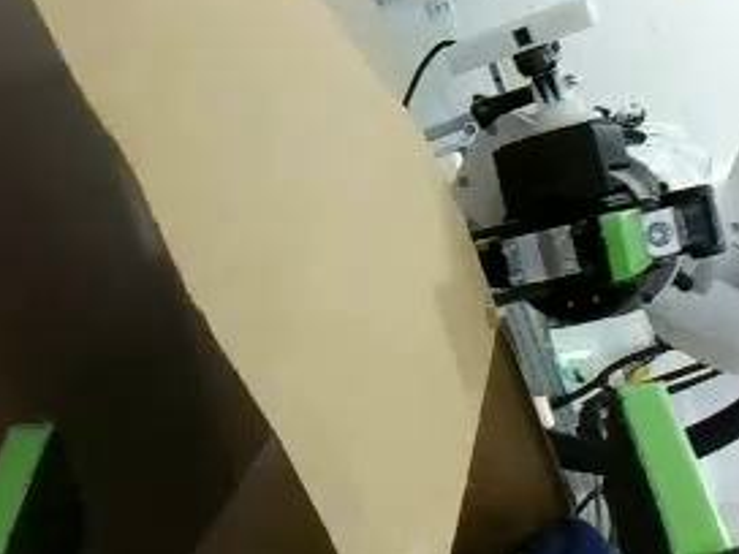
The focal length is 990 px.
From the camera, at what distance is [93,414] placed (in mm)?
248

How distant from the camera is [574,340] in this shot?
2479 millimetres

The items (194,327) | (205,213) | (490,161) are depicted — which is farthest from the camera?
(490,161)

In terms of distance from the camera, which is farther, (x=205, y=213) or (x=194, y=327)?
(x=194, y=327)

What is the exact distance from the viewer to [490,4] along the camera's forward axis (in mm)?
3616

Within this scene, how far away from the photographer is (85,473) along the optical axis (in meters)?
0.237

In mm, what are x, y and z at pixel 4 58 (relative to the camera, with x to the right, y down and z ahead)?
(-100, -58, 253)

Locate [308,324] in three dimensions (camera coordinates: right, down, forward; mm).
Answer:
(-11, 9, 182)

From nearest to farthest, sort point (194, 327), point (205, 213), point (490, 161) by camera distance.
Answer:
point (205, 213)
point (194, 327)
point (490, 161)

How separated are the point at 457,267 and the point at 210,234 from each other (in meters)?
0.183

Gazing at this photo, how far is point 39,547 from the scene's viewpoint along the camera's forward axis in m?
0.126

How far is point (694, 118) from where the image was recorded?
3819 millimetres

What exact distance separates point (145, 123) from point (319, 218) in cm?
7.0

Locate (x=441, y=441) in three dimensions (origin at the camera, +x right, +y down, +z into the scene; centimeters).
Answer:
(1.7, 3.9, 23.1)

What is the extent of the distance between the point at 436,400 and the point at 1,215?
0.383 ft

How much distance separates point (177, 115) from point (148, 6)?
2.6cm

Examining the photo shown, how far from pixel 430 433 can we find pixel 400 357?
0.019m

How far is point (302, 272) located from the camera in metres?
0.192

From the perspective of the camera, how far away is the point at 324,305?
195 millimetres

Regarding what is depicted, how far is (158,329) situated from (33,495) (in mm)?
173

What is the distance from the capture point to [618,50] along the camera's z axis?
12.437 feet

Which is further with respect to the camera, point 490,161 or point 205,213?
point 490,161
